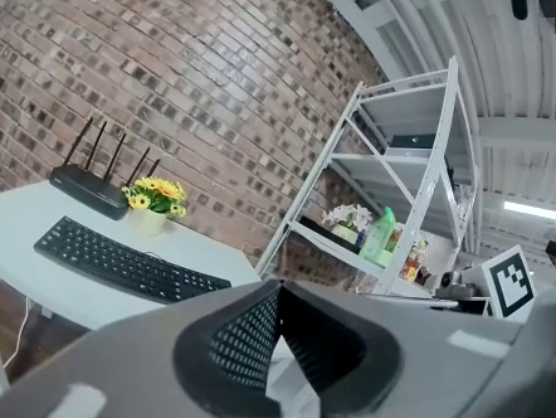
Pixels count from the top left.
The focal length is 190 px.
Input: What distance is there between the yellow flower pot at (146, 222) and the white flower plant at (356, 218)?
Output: 0.757 m
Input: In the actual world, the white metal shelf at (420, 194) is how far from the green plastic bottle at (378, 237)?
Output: 0.239 m
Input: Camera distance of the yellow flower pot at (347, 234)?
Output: 0.785 m
